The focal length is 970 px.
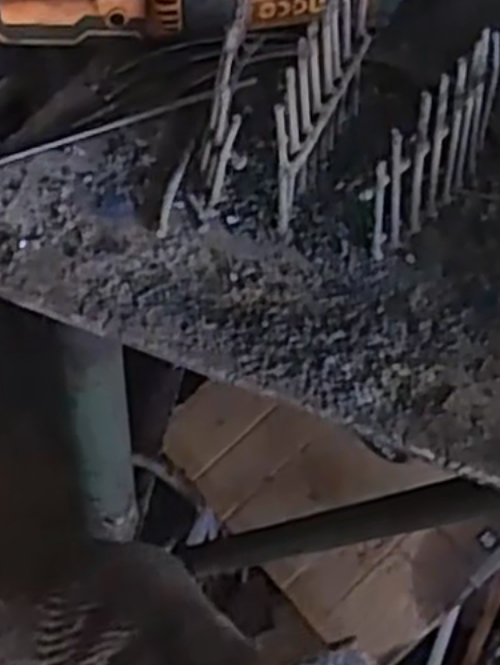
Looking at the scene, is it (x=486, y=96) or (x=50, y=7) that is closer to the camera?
(x=486, y=96)

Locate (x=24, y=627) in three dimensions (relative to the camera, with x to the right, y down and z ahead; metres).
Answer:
(-0.051, 0.066, 0.229)

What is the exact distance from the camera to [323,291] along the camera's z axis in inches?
22.51

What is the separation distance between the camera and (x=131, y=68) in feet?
2.295

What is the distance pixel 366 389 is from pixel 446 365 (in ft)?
0.163

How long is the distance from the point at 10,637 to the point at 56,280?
0.355 m

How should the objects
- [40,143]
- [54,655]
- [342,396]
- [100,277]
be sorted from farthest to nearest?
1. [40,143]
2. [100,277]
3. [342,396]
4. [54,655]

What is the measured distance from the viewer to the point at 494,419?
51.3cm

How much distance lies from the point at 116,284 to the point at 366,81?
0.830 feet

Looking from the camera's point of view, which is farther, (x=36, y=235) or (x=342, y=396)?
(x=36, y=235)

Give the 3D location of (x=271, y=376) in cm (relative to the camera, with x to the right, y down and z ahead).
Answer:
(1.1, 2.2, 52.3)

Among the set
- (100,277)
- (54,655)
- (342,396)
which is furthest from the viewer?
(100,277)

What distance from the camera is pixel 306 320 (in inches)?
21.77

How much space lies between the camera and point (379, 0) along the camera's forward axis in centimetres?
72.2

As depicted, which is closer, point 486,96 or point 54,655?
point 54,655

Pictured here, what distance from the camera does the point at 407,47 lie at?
741mm

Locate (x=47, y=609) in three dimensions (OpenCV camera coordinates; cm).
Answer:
(-4.7, 6.3, 23.1)

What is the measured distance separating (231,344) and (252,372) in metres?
0.022

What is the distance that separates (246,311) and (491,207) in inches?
7.29

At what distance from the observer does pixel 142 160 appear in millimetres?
638

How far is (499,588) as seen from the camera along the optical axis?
4.075 ft

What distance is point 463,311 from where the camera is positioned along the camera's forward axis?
563 mm

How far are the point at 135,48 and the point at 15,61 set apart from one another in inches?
35.80
